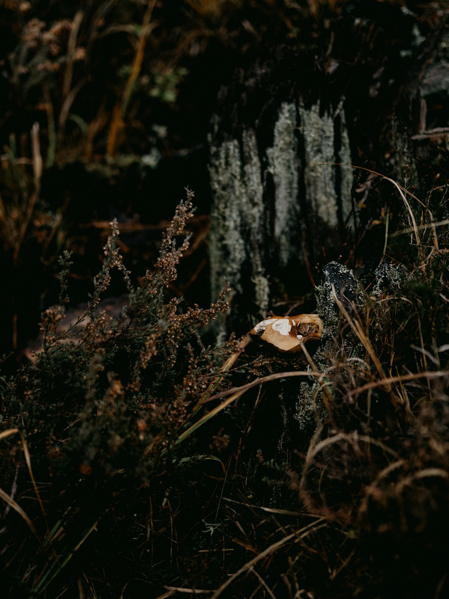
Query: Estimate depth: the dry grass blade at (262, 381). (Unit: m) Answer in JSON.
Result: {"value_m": 0.470}
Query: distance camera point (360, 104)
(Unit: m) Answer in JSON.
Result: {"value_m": 0.678}
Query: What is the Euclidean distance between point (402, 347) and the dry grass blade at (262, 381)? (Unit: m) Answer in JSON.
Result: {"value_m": 0.160}
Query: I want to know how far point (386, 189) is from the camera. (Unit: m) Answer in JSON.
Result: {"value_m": 0.632}
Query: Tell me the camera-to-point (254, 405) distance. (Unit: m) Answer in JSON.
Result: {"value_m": 0.565}
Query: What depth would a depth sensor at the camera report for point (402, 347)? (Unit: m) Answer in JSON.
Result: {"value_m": 0.460}
